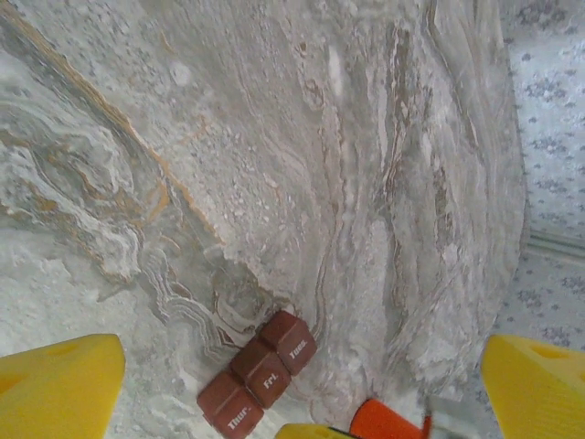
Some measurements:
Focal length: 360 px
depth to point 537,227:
77 centimetres
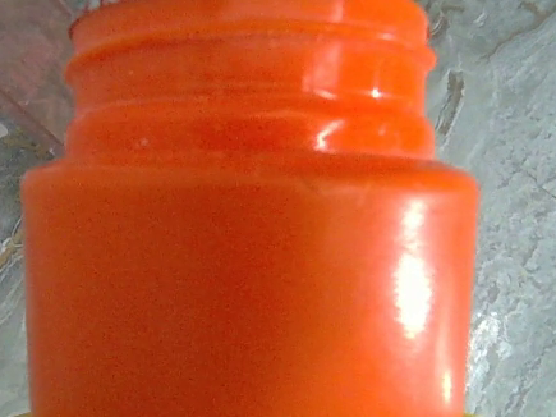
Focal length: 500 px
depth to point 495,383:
15 centimetres
